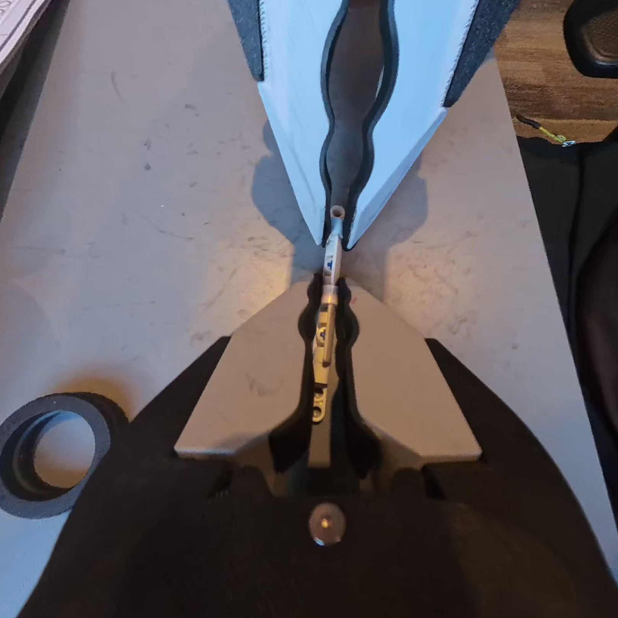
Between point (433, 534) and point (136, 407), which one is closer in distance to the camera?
point (433, 534)

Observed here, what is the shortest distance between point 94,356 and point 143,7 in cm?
20.3

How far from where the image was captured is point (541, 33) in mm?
1118

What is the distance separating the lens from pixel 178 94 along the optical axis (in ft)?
0.579

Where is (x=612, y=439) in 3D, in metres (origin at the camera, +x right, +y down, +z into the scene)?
(0.234, 0.101, 0.220)

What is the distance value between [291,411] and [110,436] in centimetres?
8.9

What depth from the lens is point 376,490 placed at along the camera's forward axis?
13.3 cm

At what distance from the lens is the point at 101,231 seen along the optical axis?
15.6cm

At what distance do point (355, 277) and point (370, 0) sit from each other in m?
0.191

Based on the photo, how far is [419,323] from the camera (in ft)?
0.497

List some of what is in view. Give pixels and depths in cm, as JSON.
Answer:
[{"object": "black lego tyre", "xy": [46, 454], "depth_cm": 13.3}, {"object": "thin lego assembly", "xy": [330, 263], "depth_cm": 14.1}, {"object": "grey table", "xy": [142, 219], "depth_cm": 15.9}]

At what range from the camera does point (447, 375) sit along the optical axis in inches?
3.15

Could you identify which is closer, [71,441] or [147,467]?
[147,467]

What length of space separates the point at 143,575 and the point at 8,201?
0.184 m

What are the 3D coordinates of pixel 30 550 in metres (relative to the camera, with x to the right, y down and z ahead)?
(-0.104, 0.091, 0.125)

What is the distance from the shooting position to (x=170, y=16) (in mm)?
189

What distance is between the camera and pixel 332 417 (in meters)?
0.140
